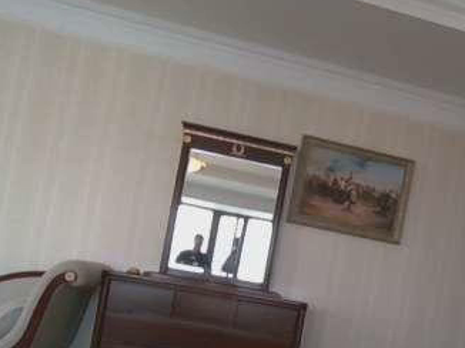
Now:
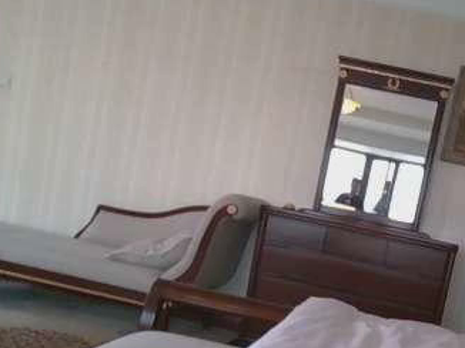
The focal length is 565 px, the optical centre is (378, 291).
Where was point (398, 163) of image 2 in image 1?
[247, 219]
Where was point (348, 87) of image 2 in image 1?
[193, 151]
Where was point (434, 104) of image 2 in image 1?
[279, 169]
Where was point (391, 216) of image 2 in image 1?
[241, 275]
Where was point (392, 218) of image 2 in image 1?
[243, 279]
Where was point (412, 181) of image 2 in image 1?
[261, 238]
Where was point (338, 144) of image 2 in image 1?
[185, 202]
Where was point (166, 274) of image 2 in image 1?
out of view
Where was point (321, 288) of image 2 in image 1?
out of view
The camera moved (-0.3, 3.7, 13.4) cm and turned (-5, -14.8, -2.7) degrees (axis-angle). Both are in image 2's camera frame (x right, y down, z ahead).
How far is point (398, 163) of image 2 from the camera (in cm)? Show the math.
Match in image 1: (247, 219)
Lens distortion: small
With the camera's turn undone = (247, 219) rotated by (5, 14.8, 2.7) degrees = (399, 168)
Parallax in y = 168 - 163 = 5 px, too small to triangulate
Depth by eye ≈ 355.9 cm
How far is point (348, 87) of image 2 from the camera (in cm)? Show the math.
Match in image 1: (193, 151)
Lens distortion: small
With the camera's turn undone = (193, 151) rotated by (5, 14.8, 2.7) degrees = (350, 100)
Parallax in y = 100 - 87 = 13 px
Pixels from centre = 100 - 291 = -191 px
Depth = (focal length × move down - pixels from centre × move ahead) / parallax = (565 × 3.7 - (-191) × 13.4) / 13 = (2090.5 - (-2559.4)) / 13 = 4649.9 / 13 = 357.7 cm
